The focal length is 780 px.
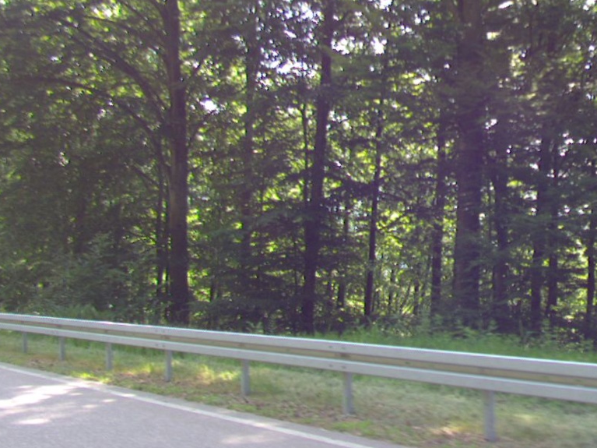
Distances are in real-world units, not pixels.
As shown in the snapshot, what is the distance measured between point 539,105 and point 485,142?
2.46 metres

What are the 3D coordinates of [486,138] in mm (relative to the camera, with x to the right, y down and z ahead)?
(5083, -2284, 20583)

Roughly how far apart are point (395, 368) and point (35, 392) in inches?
224

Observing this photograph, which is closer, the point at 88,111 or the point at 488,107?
the point at 488,107

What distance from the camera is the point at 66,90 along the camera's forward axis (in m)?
35.7

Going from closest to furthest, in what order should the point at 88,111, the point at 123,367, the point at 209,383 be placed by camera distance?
the point at 209,383 < the point at 123,367 < the point at 88,111

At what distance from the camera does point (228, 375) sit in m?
11.7

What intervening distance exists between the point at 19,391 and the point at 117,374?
175 cm

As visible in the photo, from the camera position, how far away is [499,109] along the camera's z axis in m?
19.1

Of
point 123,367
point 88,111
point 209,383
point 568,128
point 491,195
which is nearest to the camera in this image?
point 209,383

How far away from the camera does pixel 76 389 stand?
11.2 metres

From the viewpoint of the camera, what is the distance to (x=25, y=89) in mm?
34555

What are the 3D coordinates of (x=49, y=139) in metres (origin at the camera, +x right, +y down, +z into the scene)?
(-10.37, -3.46, 36.58)

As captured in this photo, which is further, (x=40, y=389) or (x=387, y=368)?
(x=40, y=389)

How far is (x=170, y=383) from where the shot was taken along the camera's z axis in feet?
37.4

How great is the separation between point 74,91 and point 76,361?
25965 mm

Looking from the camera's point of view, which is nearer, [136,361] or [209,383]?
[209,383]

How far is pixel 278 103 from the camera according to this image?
23.9 m

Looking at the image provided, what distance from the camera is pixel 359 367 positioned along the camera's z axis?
26.1 ft

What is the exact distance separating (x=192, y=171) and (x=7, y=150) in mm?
8520

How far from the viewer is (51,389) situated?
11.3m

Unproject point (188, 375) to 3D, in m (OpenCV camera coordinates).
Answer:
(-1.55, 2.19, 11.97)

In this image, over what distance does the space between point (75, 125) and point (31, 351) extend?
2427cm
